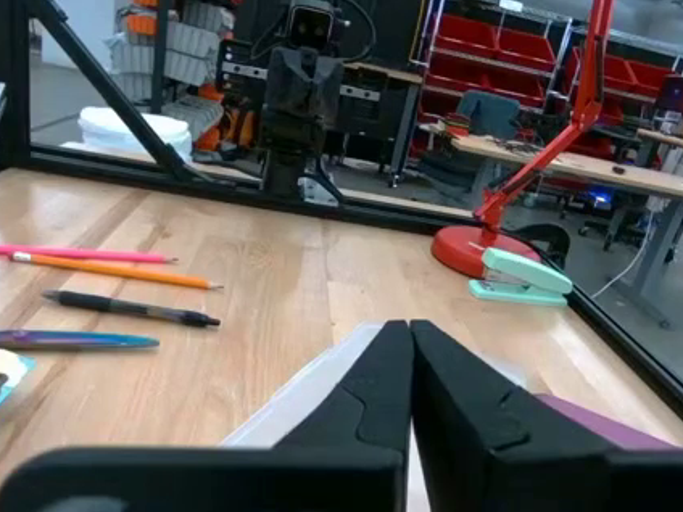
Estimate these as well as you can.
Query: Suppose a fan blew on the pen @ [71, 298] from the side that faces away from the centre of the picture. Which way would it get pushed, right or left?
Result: Right
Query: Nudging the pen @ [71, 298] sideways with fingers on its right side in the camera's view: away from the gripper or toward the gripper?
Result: Away from the gripper
